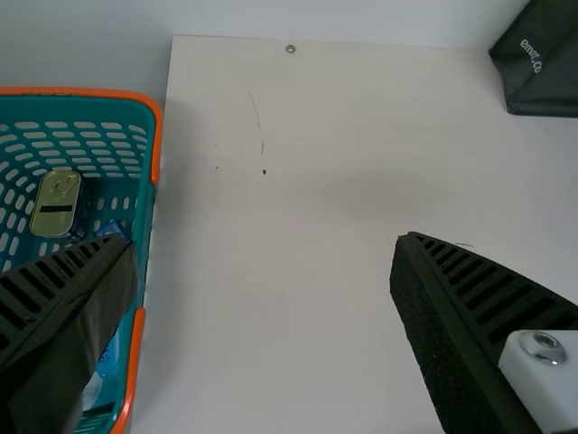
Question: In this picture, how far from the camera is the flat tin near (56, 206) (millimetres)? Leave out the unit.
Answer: 485

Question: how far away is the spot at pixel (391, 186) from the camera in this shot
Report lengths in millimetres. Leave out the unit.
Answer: 439

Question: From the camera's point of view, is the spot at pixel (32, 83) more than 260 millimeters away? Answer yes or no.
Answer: yes

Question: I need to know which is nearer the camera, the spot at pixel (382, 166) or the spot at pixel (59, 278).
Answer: spot at pixel (59, 278)

